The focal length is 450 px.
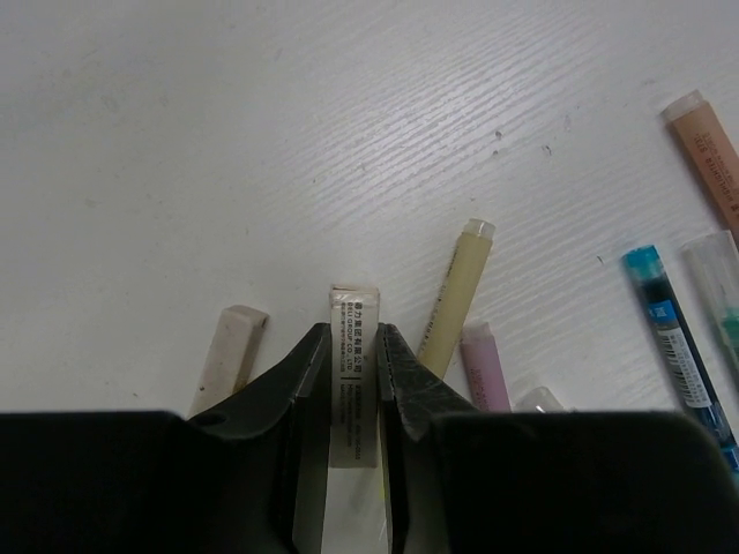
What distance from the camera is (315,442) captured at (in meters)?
0.090

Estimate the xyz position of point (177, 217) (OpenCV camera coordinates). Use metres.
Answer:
(-0.073, -0.025, 0.169)

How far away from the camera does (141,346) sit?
0.171 meters

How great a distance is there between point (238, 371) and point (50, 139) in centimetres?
11.7

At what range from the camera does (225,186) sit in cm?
16.8

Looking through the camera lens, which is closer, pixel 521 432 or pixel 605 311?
pixel 521 432

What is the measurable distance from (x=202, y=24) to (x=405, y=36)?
0.076 m

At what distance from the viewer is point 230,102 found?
0.167 m

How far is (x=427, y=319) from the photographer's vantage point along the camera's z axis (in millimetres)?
166

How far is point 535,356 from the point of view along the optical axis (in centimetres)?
16.6

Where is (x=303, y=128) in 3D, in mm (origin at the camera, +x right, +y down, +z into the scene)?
(-26, -57, 166)

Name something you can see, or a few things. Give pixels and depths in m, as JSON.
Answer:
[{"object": "pink pen", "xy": [485, 369], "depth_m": 0.160}, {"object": "blue pen", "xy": [670, 335], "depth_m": 0.157}, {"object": "short yellow stick", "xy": [456, 294], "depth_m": 0.157}, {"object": "orange-tan pen", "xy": [707, 156], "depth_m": 0.155}, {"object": "small tan eraser block", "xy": [352, 302], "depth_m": 0.141}]

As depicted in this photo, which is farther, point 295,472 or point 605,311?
point 605,311

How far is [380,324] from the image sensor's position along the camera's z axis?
14.1cm

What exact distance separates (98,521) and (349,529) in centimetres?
16.1

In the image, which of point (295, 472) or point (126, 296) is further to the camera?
point (126, 296)

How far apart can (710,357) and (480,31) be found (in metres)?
0.145

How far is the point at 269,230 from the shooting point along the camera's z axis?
0.550ft
